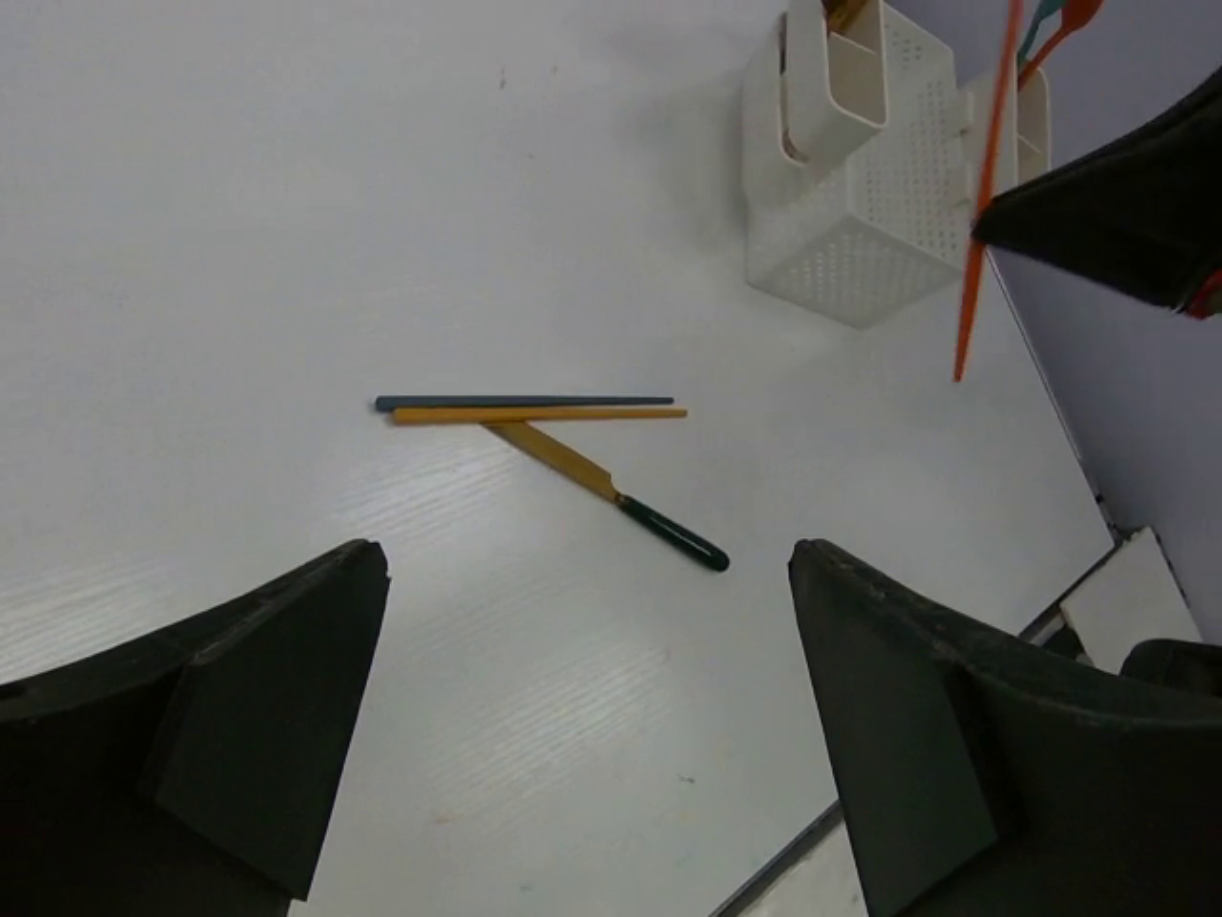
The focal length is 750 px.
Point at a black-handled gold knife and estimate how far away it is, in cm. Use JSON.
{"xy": [531, 440], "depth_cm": 42.4}
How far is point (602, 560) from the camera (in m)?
0.43
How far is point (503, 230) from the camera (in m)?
0.45
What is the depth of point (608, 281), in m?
0.48
